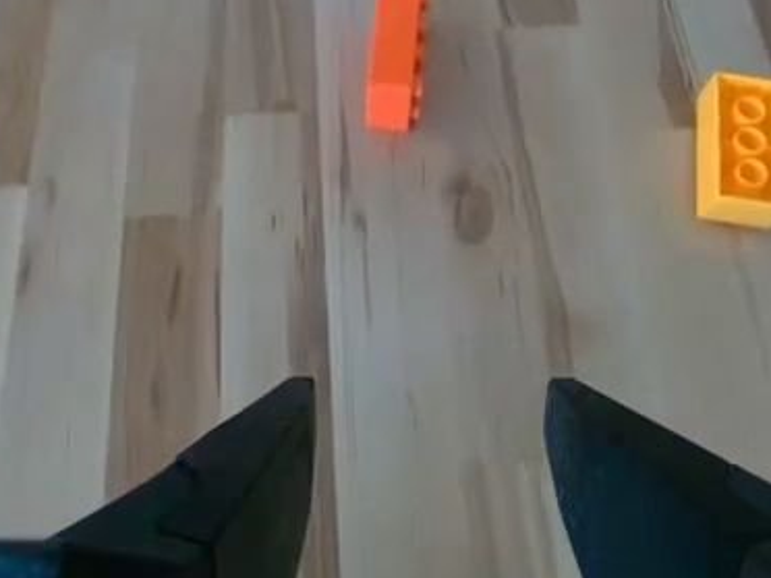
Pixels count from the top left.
**Question:** Robot, how far forward along the gripper's pointing direction is the orange block at (x=396, y=85) from your fingertips (meters)?
**Answer:** approx. 0.202 m

**Question:** With depth held fixed, what translation aligns the gripper with the yellow-orange block at (x=745, y=141) (meters)?
**Answer:** 0.147 m to the right and 0.020 m up

**Question:** What lateral offset do the fingertips have to make up to be aligned with the orange block at (x=396, y=85) (meters)?
**Answer:** 0.004 m to the left

**Question:** How far must the end effector move forward until its tips are level with the yellow-orange block at (x=745, y=141) (meters)?
**Answer:** approx. 0.199 m

**Question:** In the image seen by the wrist camera, must the arm shift upward or downward to aim at the orange block at (x=396, y=85)?
**Answer:** up

